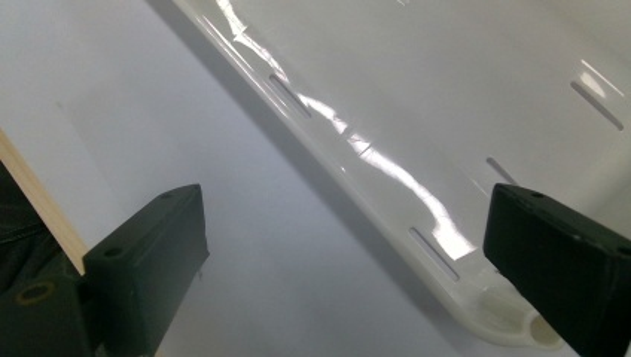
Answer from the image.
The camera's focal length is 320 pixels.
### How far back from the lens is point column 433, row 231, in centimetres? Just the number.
17.2

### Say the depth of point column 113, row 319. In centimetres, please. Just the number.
6.2

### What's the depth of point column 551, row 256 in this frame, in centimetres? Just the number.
7.3

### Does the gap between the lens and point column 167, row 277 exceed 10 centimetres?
nope

